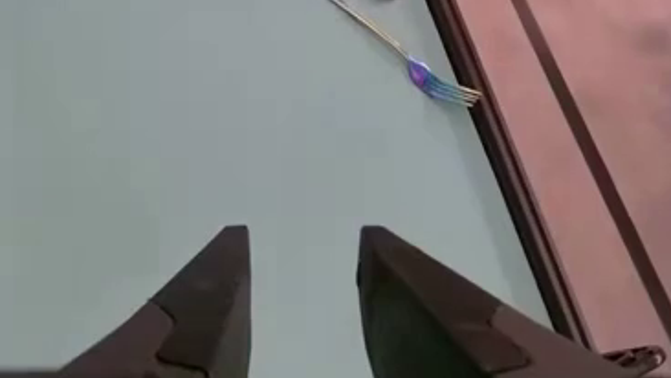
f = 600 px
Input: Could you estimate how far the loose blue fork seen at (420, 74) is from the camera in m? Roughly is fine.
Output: 0.57
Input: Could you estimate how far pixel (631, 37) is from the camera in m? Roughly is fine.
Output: 2.32
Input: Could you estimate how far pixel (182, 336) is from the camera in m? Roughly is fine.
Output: 0.07
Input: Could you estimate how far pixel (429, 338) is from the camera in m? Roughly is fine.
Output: 0.08
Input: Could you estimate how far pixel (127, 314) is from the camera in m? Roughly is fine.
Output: 0.38
